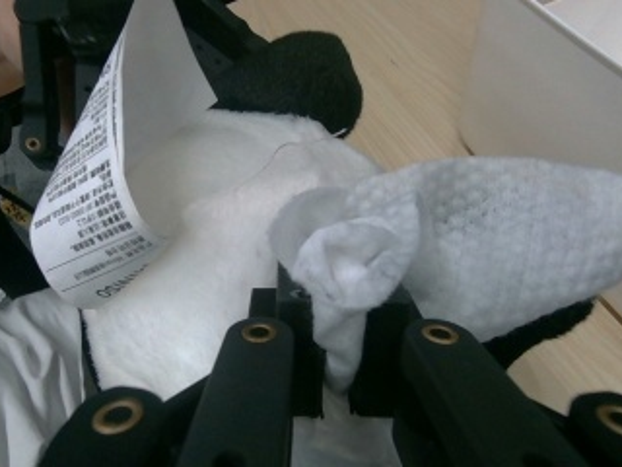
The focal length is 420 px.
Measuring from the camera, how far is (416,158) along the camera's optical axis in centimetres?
37.7

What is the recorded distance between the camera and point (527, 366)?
0.281 meters

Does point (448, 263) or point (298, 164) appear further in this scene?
point (298, 164)

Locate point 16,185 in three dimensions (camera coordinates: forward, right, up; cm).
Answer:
(135.7, -100.2, 16.2)

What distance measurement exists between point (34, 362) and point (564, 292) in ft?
1.371

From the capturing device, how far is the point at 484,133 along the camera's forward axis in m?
0.334

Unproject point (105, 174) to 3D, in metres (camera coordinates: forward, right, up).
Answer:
(0.120, -0.060, 0.017)

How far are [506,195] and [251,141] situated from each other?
0.299 feet

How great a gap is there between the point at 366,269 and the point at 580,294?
0.055m

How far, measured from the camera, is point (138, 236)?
0.127 m

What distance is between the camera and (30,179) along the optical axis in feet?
4.466

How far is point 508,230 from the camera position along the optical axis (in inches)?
3.71

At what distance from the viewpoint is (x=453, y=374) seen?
0.062 meters

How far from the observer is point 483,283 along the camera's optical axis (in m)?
0.096

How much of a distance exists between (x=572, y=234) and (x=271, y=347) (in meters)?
0.070

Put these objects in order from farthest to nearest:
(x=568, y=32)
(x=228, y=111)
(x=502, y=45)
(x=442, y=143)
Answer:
(x=442, y=143), (x=502, y=45), (x=568, y=32), (x=228, y=111)

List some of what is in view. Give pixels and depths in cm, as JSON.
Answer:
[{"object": "white wipe", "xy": [455, 242], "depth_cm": 9.4}]

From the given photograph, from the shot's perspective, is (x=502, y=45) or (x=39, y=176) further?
(x=39, y=176)
